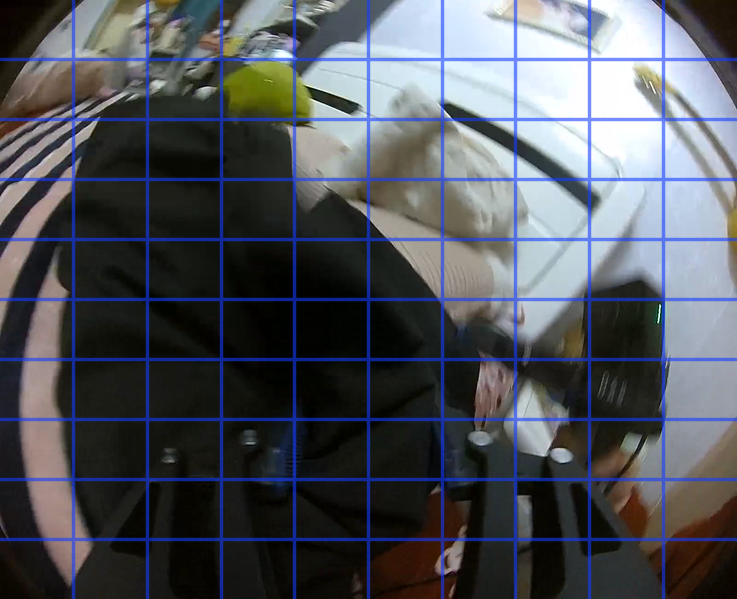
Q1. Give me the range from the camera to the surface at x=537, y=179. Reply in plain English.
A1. About 53.5cm from the camera.

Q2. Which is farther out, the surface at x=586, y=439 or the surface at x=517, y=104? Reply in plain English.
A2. I think the surface at x=517, y=104.

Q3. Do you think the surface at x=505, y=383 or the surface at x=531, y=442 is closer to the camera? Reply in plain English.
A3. The surface at x=531, y=442 is closer to the camera.

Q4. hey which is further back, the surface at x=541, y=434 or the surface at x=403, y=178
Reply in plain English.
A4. The surface at x=403, y=178 is more distant.

